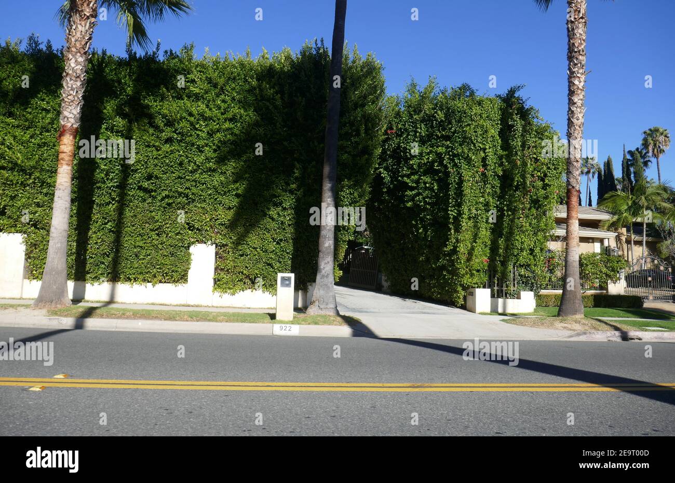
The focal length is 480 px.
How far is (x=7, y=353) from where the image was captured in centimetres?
667

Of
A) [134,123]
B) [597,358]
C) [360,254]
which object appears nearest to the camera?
[597,358]

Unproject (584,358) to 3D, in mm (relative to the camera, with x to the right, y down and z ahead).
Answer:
(4169, 1969, 8086)

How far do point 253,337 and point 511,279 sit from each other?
9947 mm

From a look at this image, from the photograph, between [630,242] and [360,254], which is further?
[630,242]

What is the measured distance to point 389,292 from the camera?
66.1ft

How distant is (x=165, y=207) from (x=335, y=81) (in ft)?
20.0

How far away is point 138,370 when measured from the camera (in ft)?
19.7

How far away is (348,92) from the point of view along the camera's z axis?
14.2 m

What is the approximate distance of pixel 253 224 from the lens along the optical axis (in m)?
14.2

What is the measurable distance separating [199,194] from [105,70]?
15.1ft

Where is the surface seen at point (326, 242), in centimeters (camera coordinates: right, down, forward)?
(-28, 3, 1270)

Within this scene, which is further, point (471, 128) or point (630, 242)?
point (630, 242)

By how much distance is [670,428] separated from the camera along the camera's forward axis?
4.35 meters

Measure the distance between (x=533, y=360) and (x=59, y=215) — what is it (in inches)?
437

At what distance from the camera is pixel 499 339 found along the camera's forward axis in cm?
1072

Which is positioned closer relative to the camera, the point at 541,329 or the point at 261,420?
the point at 261,420

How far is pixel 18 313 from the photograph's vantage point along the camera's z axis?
10805 mm

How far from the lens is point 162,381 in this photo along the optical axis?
18.1ft

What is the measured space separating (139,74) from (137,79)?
0.48 ft

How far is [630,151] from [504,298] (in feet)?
163

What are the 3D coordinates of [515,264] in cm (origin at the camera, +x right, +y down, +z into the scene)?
(599, 79, 1617)
